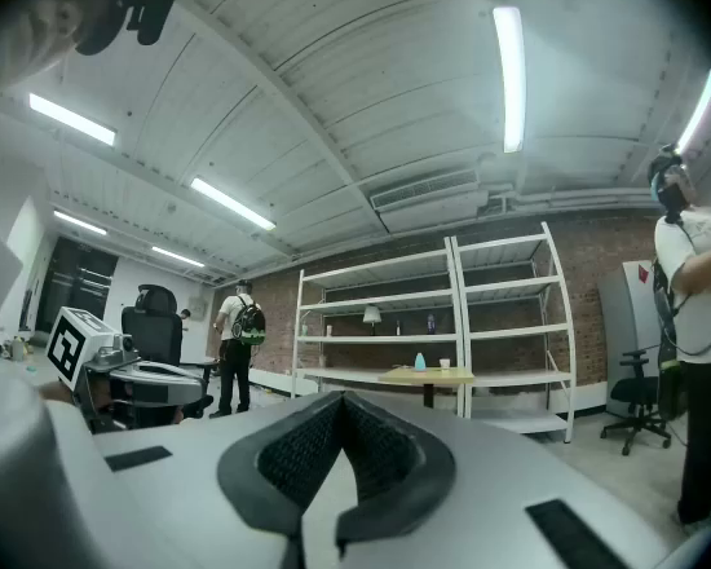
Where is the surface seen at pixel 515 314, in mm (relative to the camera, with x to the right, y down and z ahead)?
(1843, 327, 1906)

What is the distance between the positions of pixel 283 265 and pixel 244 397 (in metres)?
2.677

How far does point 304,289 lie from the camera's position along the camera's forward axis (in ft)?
11.511

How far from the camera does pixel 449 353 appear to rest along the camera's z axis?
2.130 meters

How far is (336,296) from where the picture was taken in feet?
10.186

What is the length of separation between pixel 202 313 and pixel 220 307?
75.4cm

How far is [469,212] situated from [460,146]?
2.742 ft

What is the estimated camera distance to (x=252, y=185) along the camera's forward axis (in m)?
2.232

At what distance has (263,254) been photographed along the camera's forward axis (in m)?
4.102

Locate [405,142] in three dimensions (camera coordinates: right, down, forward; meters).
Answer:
(0.528, -1.470, 1.779)

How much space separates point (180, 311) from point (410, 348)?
5991 mm

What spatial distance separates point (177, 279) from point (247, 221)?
3.709 meters

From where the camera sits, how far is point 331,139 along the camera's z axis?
1.736 meters

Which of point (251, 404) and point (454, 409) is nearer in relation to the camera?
point (454, 409)

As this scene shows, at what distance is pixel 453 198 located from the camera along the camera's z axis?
2087 millimetres

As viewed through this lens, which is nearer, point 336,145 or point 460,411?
point 460,411

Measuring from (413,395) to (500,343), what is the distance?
120.5 centimetres

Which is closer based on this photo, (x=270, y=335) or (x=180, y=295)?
(x=270, y=335)

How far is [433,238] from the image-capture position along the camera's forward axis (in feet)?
8.780

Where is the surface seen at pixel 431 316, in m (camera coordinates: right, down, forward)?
(0.755, 0.310, 1.875)

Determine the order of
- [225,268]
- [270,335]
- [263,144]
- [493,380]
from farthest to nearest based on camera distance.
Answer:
[225,268]
[270,335]
[263,144]
[493,380]

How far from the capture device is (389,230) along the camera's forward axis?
2792mm

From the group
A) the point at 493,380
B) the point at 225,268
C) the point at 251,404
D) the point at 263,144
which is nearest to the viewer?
the point at 493,380
